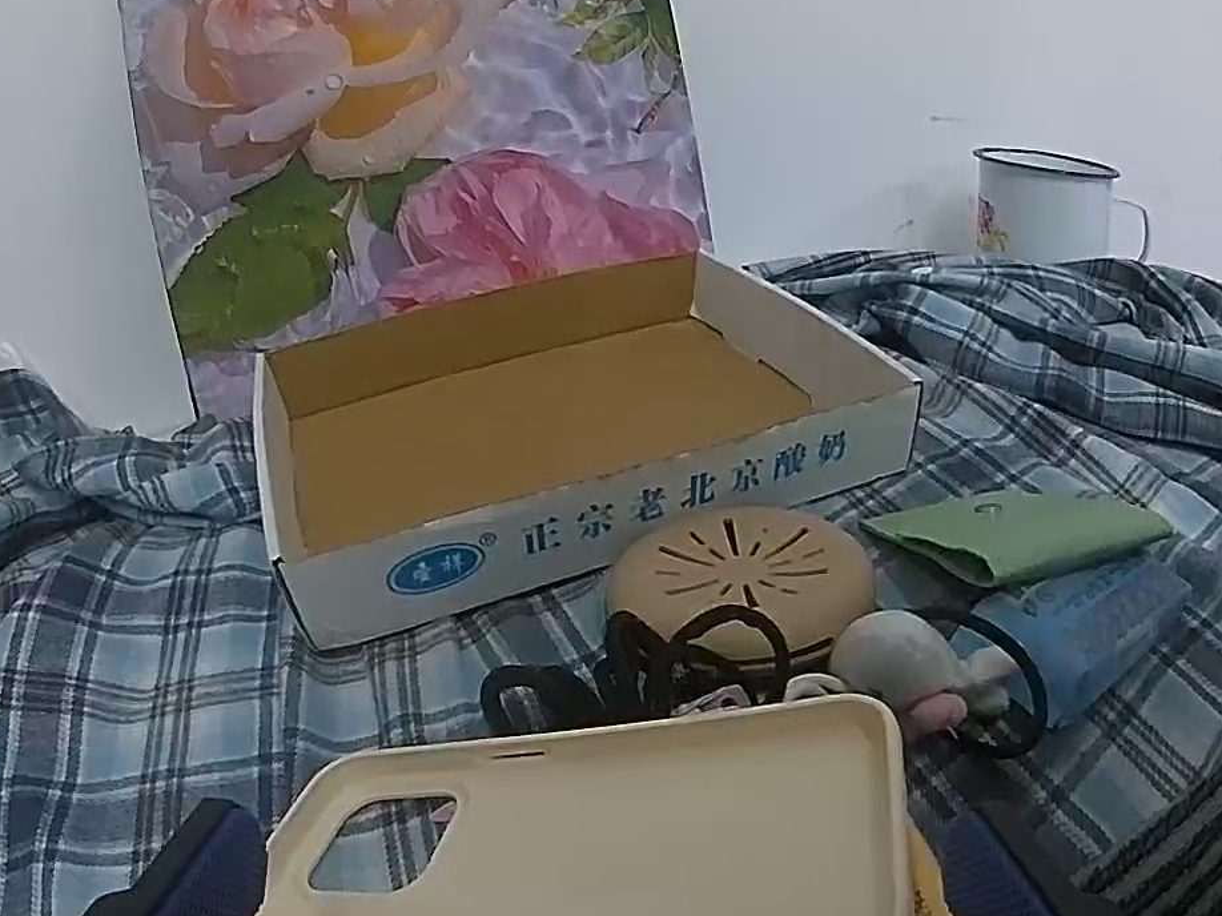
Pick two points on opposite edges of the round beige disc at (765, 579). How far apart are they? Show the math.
Real size: about 7.8 cm
Edge pixels: (622, 555), (874, 598)
Size in the image = sqrt((874 - 622)^2 + (598 - 555)^2) = 256 px
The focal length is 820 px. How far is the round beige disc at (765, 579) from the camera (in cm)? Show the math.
Depth = focal length * real size / size in the image = 820 * 7.8 / 256 = 25.0 cm
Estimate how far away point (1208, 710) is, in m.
0.19
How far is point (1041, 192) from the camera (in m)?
0.43
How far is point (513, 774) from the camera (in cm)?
19.2
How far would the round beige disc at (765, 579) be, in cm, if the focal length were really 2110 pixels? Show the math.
Depth = focal length * real size / size in the image = 2110 * 7.8 / 256 = 64.3 cm
